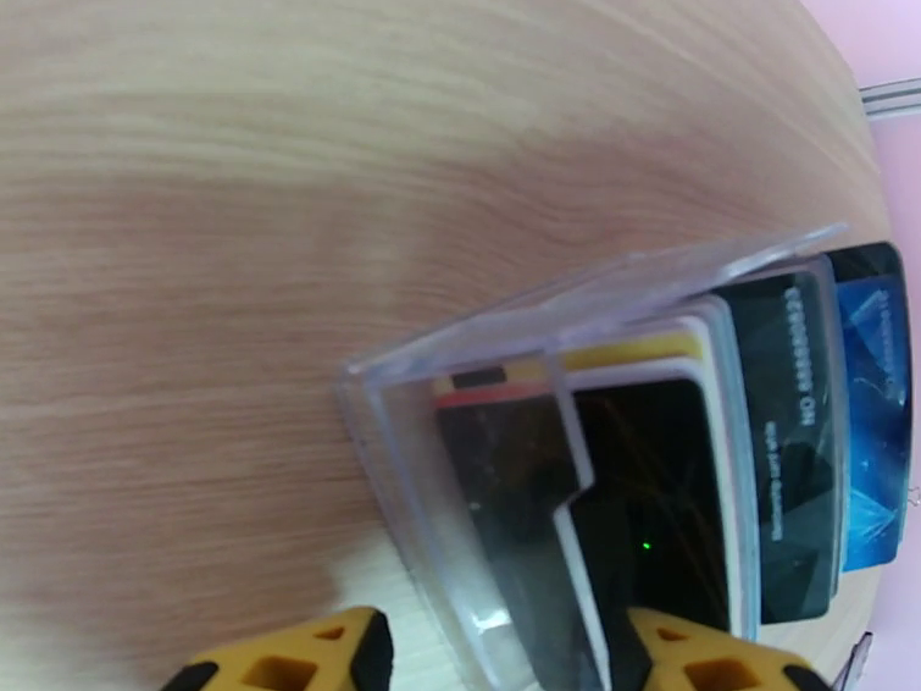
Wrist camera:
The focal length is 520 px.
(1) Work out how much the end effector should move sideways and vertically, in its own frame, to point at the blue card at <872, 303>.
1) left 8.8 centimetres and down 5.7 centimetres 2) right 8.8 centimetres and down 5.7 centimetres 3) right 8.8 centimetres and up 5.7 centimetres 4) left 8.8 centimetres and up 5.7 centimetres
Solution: 3)
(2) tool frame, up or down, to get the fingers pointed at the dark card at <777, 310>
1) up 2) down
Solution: 1)
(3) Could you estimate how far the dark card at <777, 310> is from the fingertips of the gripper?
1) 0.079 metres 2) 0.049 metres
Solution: 1)
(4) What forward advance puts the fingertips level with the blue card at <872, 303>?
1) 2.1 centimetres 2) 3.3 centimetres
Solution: 2)
